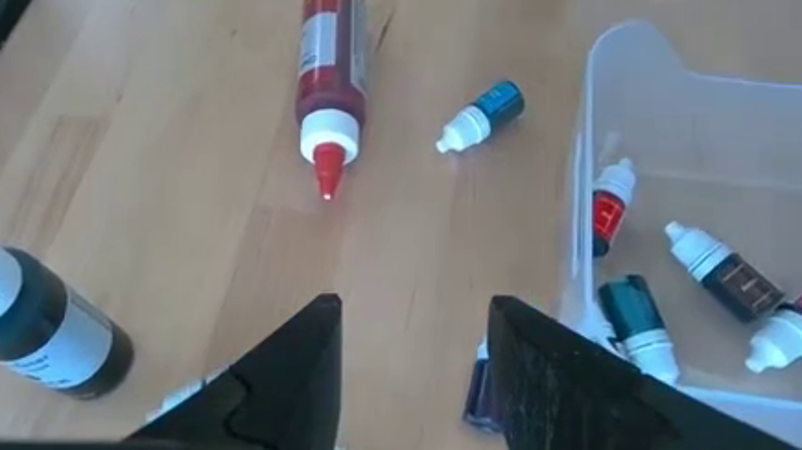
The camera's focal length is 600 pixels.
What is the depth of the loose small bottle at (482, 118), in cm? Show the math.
Real size: about 4.8 cm
Edge pixels: (441, 152), (518, 89)
Size in the image = sqrt((518 - 441)^2 + (152 - 89)^2) = 99 px
Depth = focal length * real size / size in the image = 600 * 4.8 / 99 = 29.1 cm
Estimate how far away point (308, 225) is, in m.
0.283
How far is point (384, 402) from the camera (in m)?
0.240
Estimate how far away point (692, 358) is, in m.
0.237
